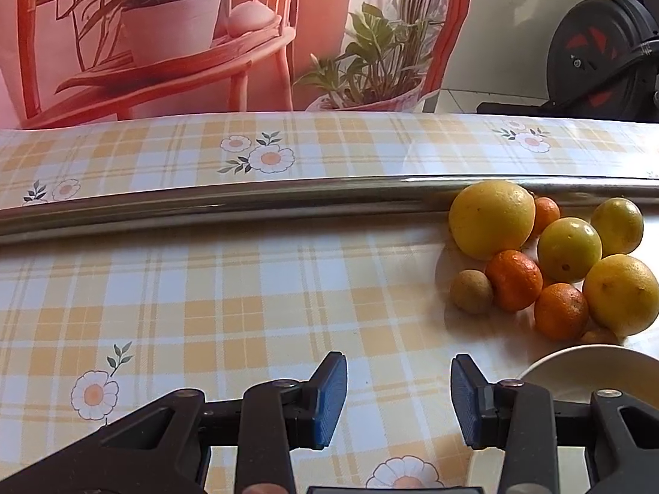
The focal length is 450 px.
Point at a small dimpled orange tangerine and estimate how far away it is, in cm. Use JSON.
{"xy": [512, 274], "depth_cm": 27.2}
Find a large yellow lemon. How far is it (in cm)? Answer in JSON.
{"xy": [493, 215], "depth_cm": 28.6}
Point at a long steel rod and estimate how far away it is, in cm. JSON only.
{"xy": [352, 196], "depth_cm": 30.6}
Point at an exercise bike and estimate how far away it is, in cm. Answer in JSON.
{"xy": [616, 63], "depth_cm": 103.5}
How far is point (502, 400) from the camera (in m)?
0.10
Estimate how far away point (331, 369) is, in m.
0.12
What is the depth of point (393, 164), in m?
0.38
